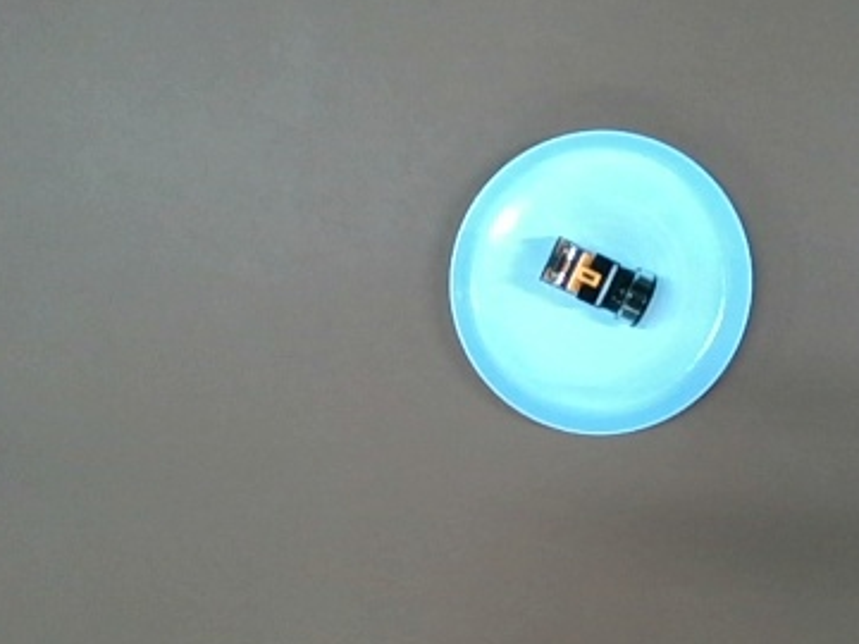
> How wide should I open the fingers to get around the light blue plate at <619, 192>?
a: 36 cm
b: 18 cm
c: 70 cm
b
